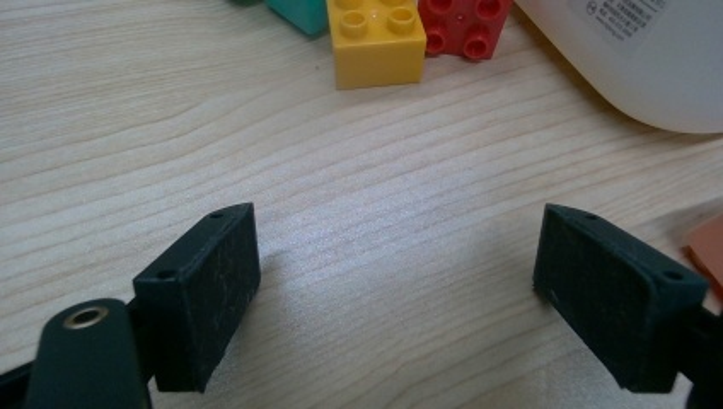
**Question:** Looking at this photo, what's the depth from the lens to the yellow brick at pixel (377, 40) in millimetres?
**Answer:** Approximately 122 millimeters.

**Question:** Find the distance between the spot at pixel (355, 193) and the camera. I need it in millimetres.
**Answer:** Roughly 116 millimeters from the viewpoint.

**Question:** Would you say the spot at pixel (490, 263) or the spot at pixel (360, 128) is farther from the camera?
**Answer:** The spot at pixel (360, 128) is the farther one.

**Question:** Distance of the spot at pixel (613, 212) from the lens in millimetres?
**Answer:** That's 113 millimeters.

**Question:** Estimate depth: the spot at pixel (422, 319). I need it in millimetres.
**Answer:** Looks like 97 millimeters.

